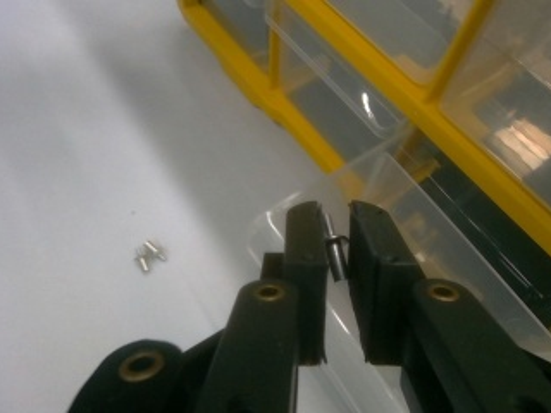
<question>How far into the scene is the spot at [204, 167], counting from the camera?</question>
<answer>29 centimetres.</answer>
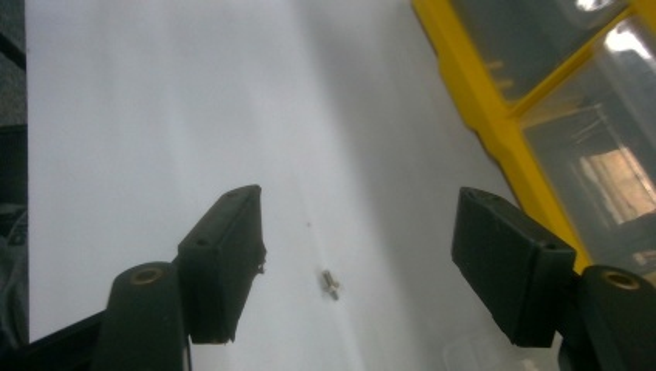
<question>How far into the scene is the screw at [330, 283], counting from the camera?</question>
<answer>18 centimetres.</answer>
